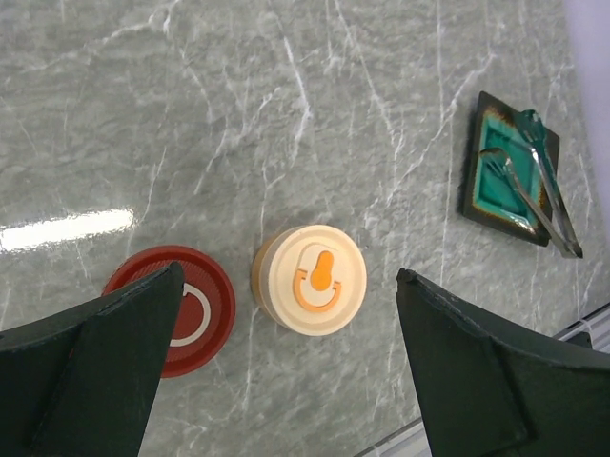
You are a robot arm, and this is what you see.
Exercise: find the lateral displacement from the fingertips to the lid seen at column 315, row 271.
1.6 cm right
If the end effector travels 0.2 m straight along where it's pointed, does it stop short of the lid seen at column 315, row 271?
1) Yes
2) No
2
